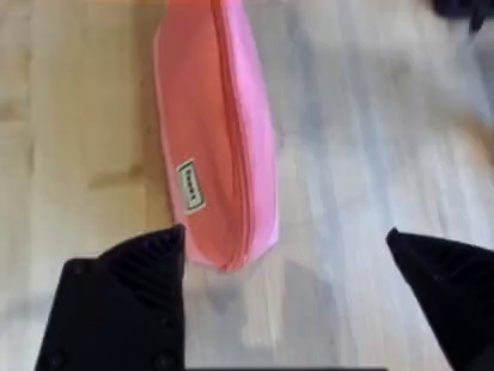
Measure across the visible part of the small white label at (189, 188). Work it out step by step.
True size ~ 3.7 cm
Edge pixels: (183, 162), (196, 211)
Size in the image = sqrt((196 - 183)**2 + (211 - 162)**2) = 51 px
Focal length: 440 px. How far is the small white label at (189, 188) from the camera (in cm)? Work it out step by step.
Depth = focal length * true size / size in the image = 440 * 3.7 / 51 = 31.9 cm
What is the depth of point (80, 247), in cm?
34.4
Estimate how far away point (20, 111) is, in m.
0.37
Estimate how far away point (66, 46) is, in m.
0.39
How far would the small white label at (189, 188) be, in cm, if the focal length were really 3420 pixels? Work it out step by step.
Depth = focal length * true size / size in the image = 3420 * 3.7 / 51 = 248.1 cm
